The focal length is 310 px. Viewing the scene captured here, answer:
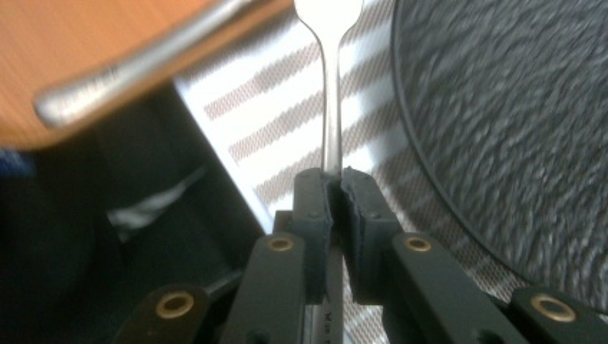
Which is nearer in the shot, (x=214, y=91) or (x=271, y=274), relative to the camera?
(x=271, y=274)

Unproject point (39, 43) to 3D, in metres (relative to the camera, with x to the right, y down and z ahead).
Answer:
(-0.121, -0.059, 0.142)

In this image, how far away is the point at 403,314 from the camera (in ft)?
0.20

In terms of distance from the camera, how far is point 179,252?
0.909 ft

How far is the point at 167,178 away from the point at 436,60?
0.23 meters

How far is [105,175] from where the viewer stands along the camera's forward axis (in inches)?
9.76

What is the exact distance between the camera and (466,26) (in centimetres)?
13.9

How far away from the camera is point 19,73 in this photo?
0.14 m

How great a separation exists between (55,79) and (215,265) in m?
0.19

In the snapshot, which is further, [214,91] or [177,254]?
[177,254]

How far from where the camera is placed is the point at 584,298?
119mm

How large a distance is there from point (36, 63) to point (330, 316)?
0.544ft

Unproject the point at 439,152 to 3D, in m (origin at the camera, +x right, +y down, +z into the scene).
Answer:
(0.055, -0.008, 0.126)

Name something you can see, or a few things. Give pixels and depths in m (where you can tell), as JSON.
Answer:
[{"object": "silver fork", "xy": [330, 108]}, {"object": "silvery utensil handle", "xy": [144, 65], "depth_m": 0.137}]

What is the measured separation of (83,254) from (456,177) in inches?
10.56

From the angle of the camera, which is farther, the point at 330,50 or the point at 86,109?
the point at 86,109

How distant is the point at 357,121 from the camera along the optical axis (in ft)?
0.48

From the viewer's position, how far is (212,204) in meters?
0.28
